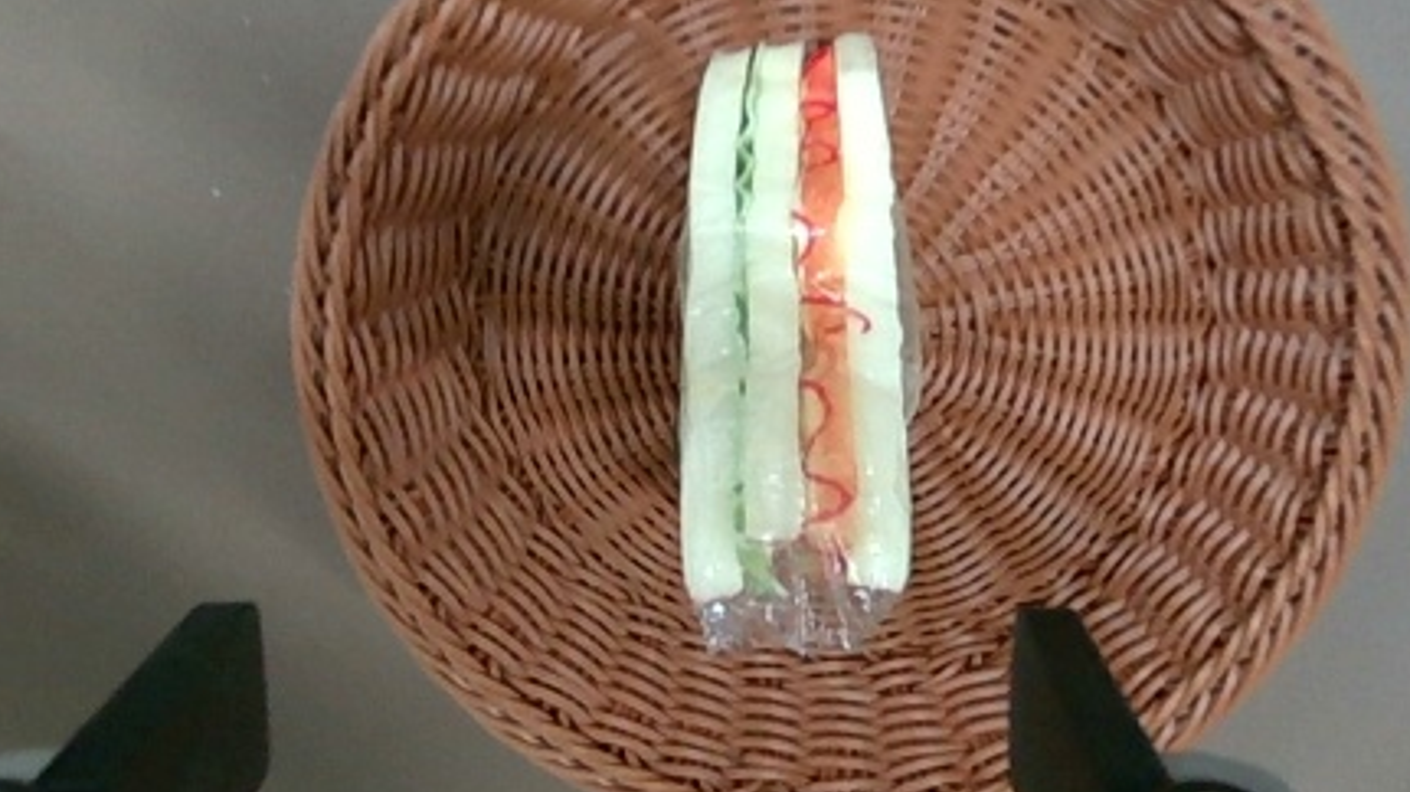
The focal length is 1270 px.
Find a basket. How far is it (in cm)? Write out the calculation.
Position in the image: (1159, 270)
Opposite edges: (348, 545), (1355, 79)
Apparent size = sqrt((1355 - 348)^2 + (545 - 79)^2) = 1110 px
Real size: about 29.1 cm
Distance from the camera = focal length * real size / apparent size = 1270 * 29.1 / 1110 = 33.3 cm
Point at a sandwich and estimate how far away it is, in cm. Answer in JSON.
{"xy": [799, 351], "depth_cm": 28.5}
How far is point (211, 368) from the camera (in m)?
0.39
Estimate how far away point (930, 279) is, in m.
0.36
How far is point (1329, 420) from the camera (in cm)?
33.7
